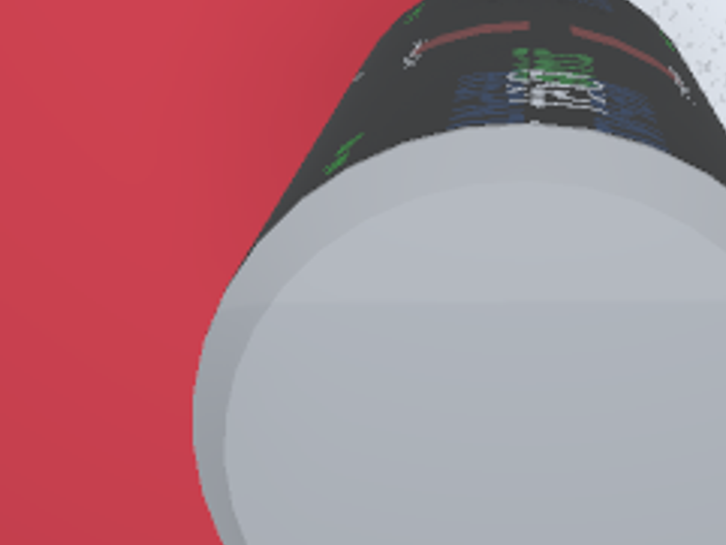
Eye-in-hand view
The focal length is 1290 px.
For this image, determine the depth of the spot at (607, 444). (in cm)

12.2

What's the camera depth reading for the spot at (679, 519) (cm)?

12.4

Depth order question: does the spot at (103, 519) come after the spot at (381, 320) going away from the camera?

yes

Say the depth of the can at (522, 368). (in cm)

12.0

Depth of the spot at (721, 507) from the viewer (cm)?

12.3

How distant is the spot at (607, 444) from the can at (522, 368) (cm)?

1.1

